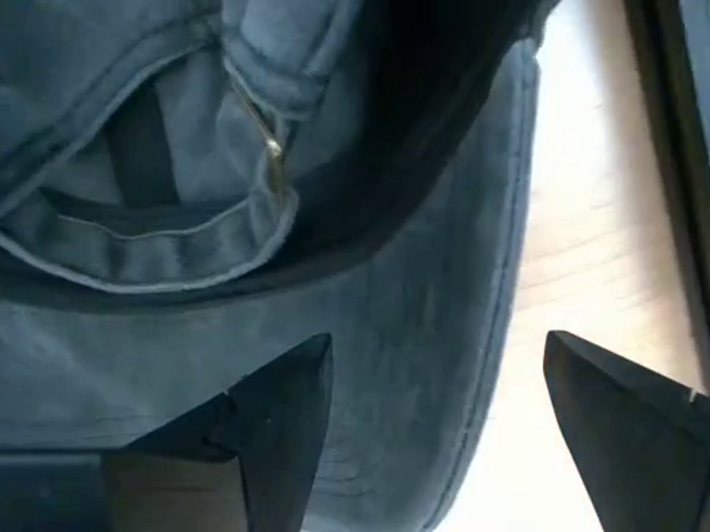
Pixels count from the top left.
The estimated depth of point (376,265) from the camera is 13.4 centimeters.
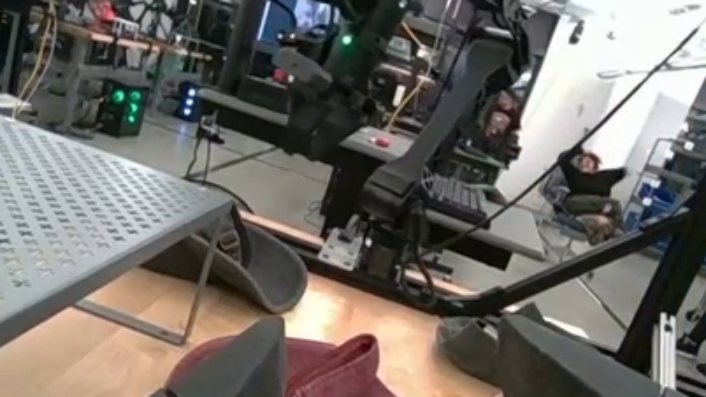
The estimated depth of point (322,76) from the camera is 57.2 centimeters.
